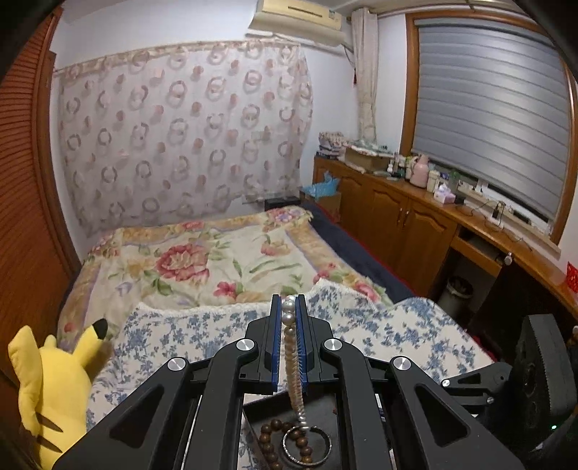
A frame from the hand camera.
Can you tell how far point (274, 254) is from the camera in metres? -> 1.02 m.
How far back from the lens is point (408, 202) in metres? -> 1.30 m.
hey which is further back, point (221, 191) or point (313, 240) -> Point (221, 191).
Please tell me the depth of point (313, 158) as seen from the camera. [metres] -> 2.12 m.
